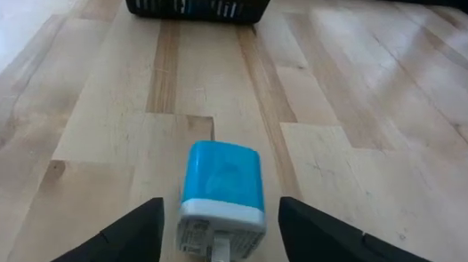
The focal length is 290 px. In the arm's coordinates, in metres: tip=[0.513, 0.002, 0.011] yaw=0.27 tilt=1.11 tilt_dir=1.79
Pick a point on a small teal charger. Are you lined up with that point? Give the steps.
Small teal charger: pixel (220, 208)
Spot straight below the gripper: (224, 207)
Offset right in the image ≈ -0.002 m
Offset up in the image ≈ -0.005 m
Image right, in the arm's axes = (cos(yaw), sin(yaw)) = (cos(0.27), sin(0.27)) = (0.964, 0.267)
Image up, in the arm's axes = (-sin(yaw), cos(yaw)) = (-0.267, 0.964)
Move = offset right × image right + offset up × image up = -0.002 × (0.964, 0.267) + (-0.005) × (-0.267, 0.964) = (-0.001, -0.005) m
New position = tip + move = (0.513, 0.002) + (-0.001, -0.005) = (0.512, -0.003) m
Distance to move = √((-0.001)² + (-0.005)²) = 0.005 m
Lined up (within 0.02 m)? 0.005 < 0.02, so yes
